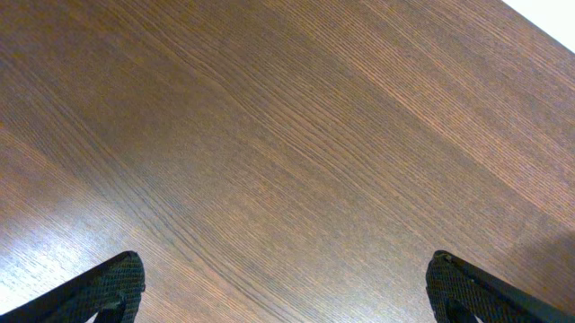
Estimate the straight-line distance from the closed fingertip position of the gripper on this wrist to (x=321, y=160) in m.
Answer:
0.226

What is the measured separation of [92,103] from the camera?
0.321 metres

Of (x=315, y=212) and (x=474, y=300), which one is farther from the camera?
(x=315, y=212)

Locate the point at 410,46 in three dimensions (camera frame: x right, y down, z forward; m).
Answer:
(0.129, -0.124, 0.308)

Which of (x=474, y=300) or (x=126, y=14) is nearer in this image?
(x=474, y=300)

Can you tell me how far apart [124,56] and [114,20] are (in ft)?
0.136

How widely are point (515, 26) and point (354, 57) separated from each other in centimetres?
17.1

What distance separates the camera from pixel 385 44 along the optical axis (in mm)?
309

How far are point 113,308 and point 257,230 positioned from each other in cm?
24.2

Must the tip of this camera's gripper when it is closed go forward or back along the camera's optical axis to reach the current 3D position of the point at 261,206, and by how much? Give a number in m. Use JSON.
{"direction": "forward", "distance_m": 0.224}

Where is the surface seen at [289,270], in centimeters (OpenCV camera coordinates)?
(0.2, 11.9, 32.2)

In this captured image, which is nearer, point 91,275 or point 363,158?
point 91,275

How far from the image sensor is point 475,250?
1.031 feet

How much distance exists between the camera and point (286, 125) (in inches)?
12.41

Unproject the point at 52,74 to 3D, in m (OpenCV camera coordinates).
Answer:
(-0.262, -0.099, 0.321)

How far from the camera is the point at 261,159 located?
31.7 cm

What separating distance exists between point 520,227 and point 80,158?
1.608ft

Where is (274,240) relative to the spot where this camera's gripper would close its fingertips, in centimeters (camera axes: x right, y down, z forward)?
(-1.4, 5.1, 22.5)

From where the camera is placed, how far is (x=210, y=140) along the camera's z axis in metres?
0.318

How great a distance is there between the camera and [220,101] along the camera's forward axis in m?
0.316

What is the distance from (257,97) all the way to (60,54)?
0.225m

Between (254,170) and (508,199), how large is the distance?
275 mm

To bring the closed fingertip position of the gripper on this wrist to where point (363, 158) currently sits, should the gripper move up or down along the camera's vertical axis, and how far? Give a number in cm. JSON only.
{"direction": "up", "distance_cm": 3.9}

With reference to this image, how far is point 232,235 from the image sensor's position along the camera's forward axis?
322 mm

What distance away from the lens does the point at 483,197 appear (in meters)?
0.312
